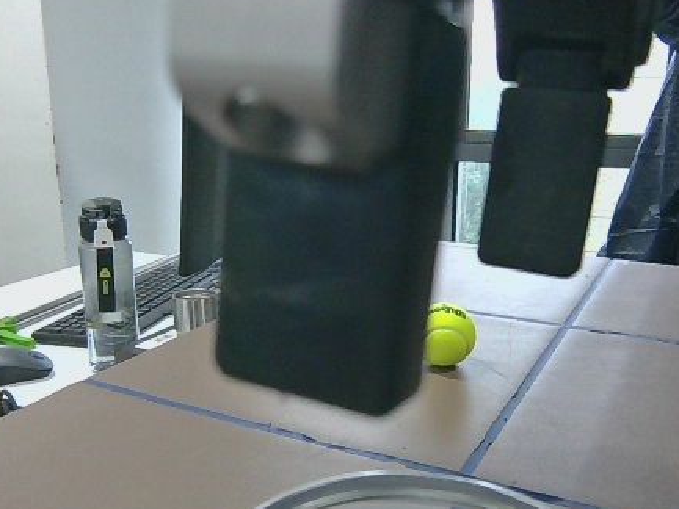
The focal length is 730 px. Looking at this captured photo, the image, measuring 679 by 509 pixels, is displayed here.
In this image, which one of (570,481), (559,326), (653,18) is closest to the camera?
(653,18)

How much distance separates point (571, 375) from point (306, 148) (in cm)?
67.6

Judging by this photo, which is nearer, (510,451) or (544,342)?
(510,451)

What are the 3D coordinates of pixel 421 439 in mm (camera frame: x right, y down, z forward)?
(69, 157, 612)

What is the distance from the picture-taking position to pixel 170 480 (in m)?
0.552

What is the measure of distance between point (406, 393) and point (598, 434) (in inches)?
20.81

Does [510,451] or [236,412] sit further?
[236,412]

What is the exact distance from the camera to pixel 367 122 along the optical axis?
13.0 cm

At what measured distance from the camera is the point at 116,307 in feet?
3.322

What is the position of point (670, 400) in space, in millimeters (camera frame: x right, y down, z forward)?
(317, 140, 685)

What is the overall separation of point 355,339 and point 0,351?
3.322 ft

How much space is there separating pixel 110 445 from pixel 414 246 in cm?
53.2

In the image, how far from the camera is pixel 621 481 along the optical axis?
542 mm

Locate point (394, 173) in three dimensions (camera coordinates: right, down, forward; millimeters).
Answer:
(10, -16, 140)

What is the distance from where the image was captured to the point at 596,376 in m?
0.744

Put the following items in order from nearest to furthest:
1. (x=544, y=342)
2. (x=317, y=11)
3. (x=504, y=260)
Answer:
(x=317, y=11) < (x=504, y=260) < (x=544, y=342)

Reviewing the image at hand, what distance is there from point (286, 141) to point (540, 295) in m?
0.954

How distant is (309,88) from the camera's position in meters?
0.125

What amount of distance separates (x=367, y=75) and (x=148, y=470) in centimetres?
50.6

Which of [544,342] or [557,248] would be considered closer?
[557,248]

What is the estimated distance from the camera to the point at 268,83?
0.126 metres

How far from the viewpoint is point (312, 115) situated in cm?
12.8

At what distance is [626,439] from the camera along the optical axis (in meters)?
0.607
